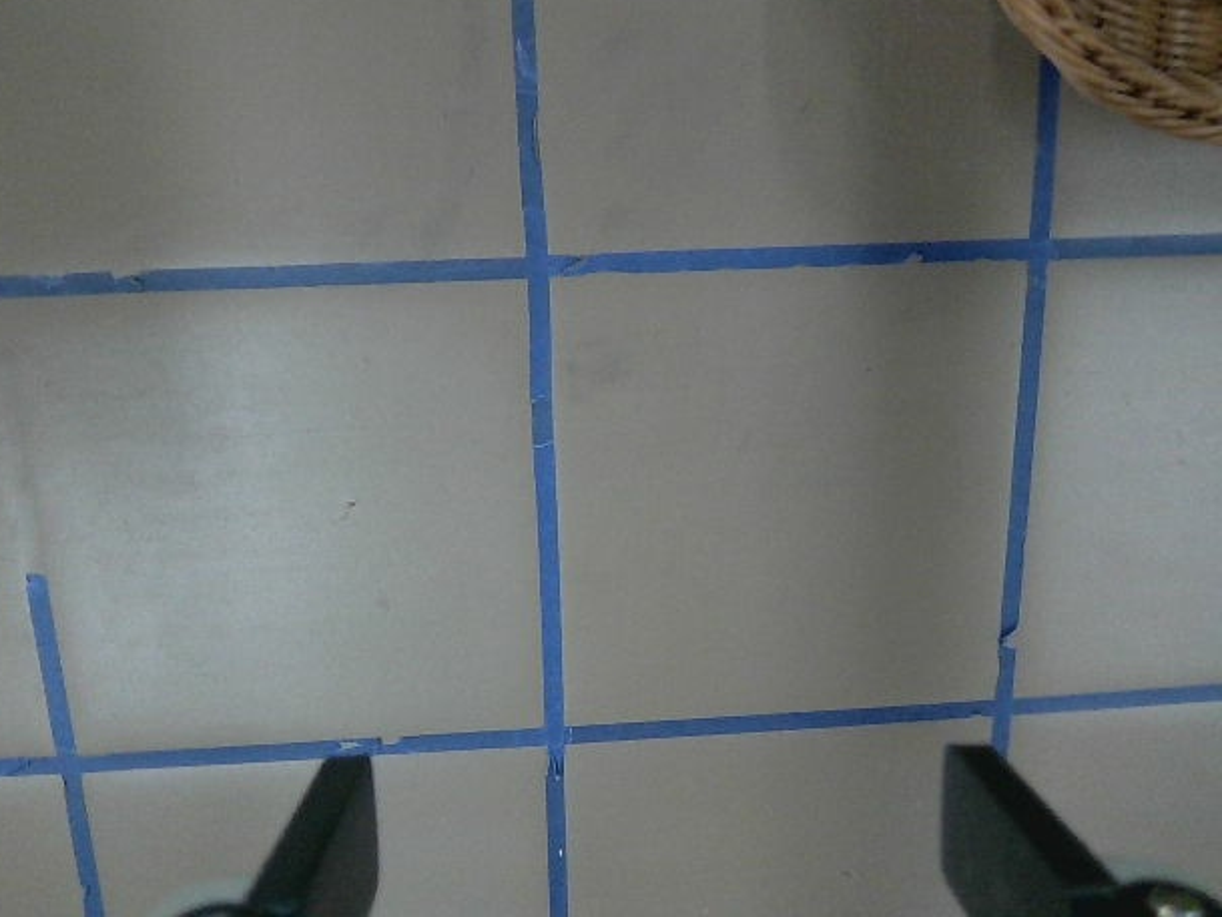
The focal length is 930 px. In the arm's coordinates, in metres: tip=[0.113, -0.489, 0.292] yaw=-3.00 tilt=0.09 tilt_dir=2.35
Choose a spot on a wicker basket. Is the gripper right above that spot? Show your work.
Wicker basket: at (1126, 25)
Going straight down, the gripper lands at: (579, 459)
Error right in the picture ≈ 0.243 m
Error up in the picture ≈ 0.192 m
Picture right, in the arm's axes = (cos(yaw), sin(yaw)) = (cos(-3.00), sin(-3.00)) = (-0.990, -0.141)
Picture up, in the arm's axes = (-sin(yaw), cos(yaw)) = (0.141, -0.990)
Move = error right × picture right + error up × picture up = 0.243 × (-0.990, -0.141) + 0.192 × (0.141, -0.990) = (-0.213, -0.224) m
New position = tip + move = (0.113, -0.489) + (-0.213, -0.224) = (-0.100, -0.713) m
Length of the move = √((-0.213)² + (-0.224)²) = 0.309 m
Lined up (within 0.02 m)? 0.309 ≥ 0.02, so no
